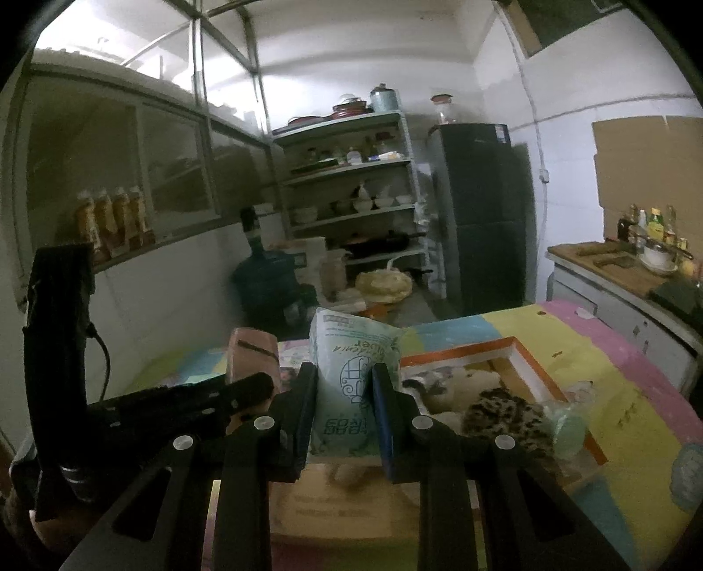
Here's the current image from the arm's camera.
The range from the camera to the spot at column 432, row 227 is 210.6 cm.
Comparing the spot at column 503, row 399 with the spot at column 255, row 198, the nearer to the camera is the spot at column 503, row 399.
Seen from the camera, the spot at column 129, row 307 lies at a depth of 51.2 cm.
In this image, the depth of the spot at column 429, row 172 is roughly 204.3 cm.
When the spot at column 224, row 245 and the spot at column 355, row 468 are compared by camera distance, the farther is the spot at column 224, row 245.
The direct distance between the spot at column 432, row 227 and the spot at column 429, row 172 works out to 48.8 cm.
The straight-line distance between the spot at column 129, row 307 and the spot at column 224, row 245 is 59.8 cm.
